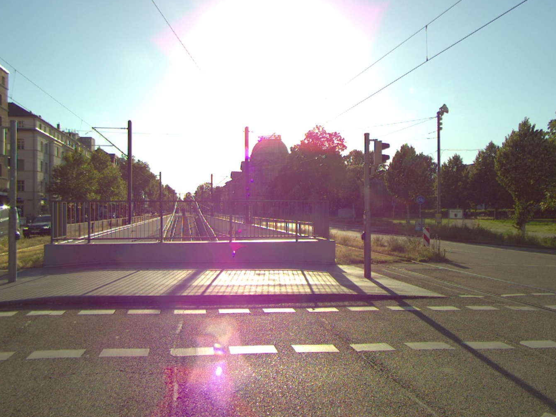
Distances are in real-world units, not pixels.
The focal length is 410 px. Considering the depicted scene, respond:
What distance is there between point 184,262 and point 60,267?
296 cm

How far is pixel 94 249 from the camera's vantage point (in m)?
10.9

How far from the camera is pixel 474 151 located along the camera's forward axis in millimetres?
79811

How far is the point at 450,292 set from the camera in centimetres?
801

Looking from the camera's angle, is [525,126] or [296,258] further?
[525,126]

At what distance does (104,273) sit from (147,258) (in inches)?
106

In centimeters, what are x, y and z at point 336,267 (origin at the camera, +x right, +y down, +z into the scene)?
(146, 146, 1063)

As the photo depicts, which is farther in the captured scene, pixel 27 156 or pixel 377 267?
pixel 27 156

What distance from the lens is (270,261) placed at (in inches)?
437

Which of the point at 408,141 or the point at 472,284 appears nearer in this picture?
the point at 472,284

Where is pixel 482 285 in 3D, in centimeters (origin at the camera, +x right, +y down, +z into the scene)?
(423, 154, 889)

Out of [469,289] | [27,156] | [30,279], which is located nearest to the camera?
[30,279]

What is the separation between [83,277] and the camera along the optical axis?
25.5 ft

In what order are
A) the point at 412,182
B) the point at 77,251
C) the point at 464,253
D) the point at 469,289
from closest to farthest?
the point at 469,289 → the point at 77,251 → the point at 464,253 → the point at 412,182

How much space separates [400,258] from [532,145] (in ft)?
58.5

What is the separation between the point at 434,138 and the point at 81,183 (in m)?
56.0

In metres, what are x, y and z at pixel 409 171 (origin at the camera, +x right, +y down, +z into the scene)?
(12.34, -3.40, 39.84)

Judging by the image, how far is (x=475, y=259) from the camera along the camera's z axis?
13.3 metres

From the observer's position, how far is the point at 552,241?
22.9m

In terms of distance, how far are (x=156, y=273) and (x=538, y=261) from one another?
39.3 ft

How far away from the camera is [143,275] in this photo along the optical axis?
8.27m

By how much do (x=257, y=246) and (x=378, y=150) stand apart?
428cm

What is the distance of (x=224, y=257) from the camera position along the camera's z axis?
38.1ft
